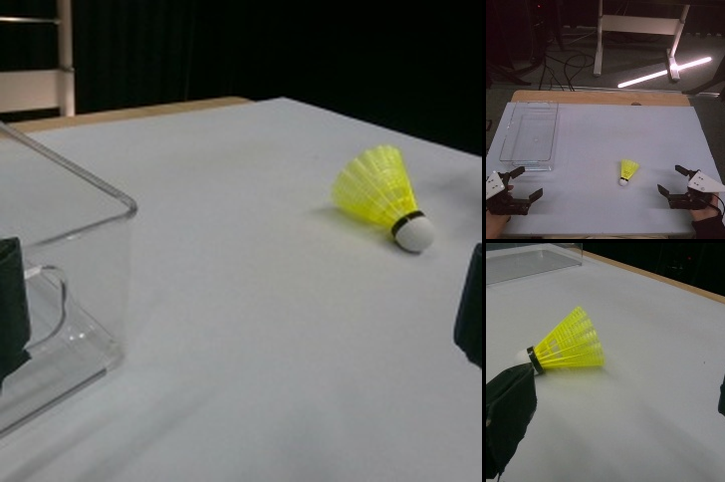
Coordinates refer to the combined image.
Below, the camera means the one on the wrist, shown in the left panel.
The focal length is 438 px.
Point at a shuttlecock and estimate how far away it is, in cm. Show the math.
Location: (384, 194)
Opposite edges: (352, 218), (411, 193)
Span in the image = sqrt((411 - 352)^2 + (218 - 193)^2) = 64 px
Physical span: about 4.9 cm
Distance from the camera = focal length * physical span / span in the image = 438 * 4.9 / 64 = 33.5 cm
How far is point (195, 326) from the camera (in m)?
0.230
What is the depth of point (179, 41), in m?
1.480
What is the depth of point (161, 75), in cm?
151.1
